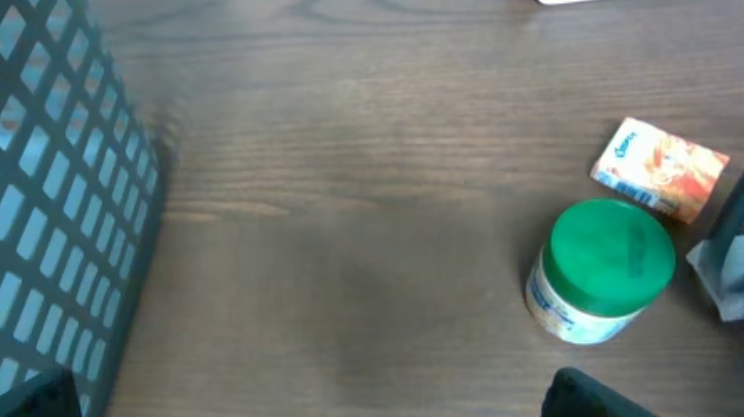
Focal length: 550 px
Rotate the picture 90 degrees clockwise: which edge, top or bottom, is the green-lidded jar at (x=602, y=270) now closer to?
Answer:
bottom
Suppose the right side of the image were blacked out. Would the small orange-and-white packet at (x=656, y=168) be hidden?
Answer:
yes
